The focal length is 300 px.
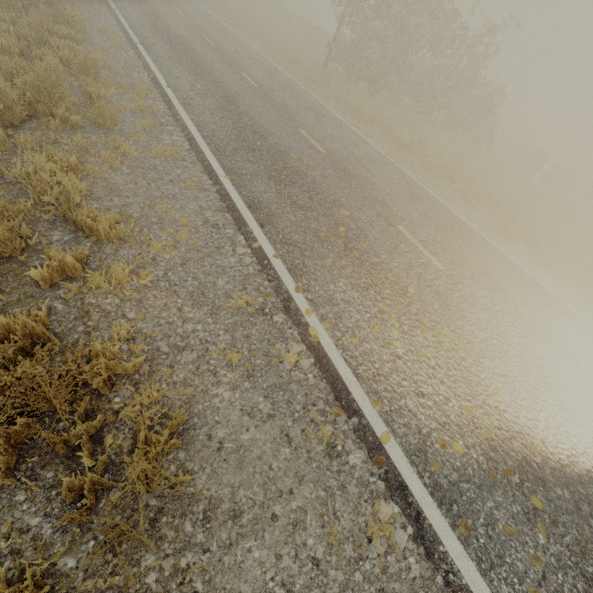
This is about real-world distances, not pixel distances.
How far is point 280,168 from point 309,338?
190 inches

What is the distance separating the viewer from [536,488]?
350cm

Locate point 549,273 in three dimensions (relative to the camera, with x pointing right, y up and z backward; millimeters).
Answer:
(7532, 675, -8812)

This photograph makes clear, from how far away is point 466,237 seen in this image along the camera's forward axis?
8.12 meters

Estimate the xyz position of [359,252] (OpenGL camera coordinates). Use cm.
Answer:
(123, 85, -574)

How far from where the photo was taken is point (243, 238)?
5.19 m

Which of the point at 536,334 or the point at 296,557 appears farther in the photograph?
the point at 536,334

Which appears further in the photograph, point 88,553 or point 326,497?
point 326,497

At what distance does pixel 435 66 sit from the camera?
17.4 metres

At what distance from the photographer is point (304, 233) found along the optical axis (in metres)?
5.61

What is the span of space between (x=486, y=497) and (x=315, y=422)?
2032 mm

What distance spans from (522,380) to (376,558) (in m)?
3.62

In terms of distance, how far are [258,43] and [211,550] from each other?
25.9 m

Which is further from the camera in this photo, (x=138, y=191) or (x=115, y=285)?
(x=138, y=191)

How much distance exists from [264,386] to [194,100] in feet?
28.3

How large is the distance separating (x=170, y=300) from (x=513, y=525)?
15.3 ft

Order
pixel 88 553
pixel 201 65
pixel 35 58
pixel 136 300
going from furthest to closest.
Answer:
pixel 201 65
pixel 35 58
pixel 136 300
pixel 88 553

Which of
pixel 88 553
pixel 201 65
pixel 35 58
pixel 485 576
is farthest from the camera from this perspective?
pixel 201 65

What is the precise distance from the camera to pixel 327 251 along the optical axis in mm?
5445

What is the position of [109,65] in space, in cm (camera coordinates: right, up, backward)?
(-523, 648, -830)

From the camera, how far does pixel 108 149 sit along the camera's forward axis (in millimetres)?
5746

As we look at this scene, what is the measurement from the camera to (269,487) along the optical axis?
111 inches

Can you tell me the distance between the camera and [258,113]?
924 centimetres
